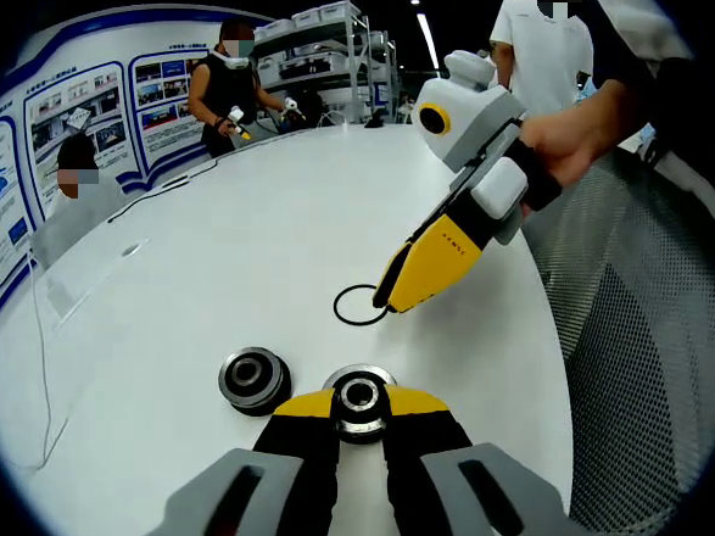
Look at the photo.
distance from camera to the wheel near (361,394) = 12.3 cm
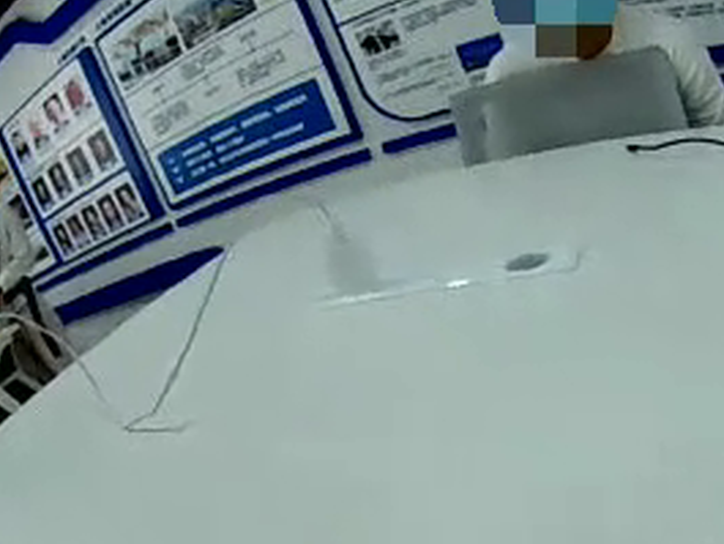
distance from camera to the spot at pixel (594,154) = 87.5 cm
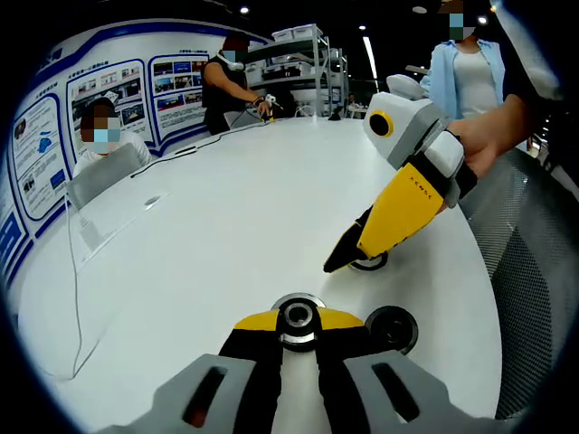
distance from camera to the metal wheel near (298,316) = 12.7 cm
